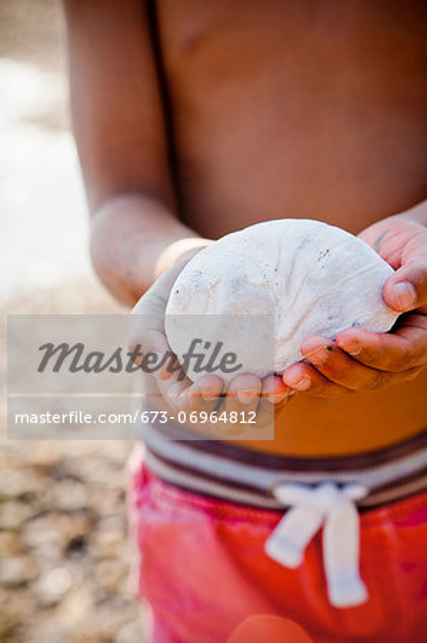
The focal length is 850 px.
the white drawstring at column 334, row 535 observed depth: 53.2 cm.
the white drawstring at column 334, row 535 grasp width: 5.9 cm.
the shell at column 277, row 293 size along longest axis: 11.7 cm.
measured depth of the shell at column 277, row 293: 43.4 cm.
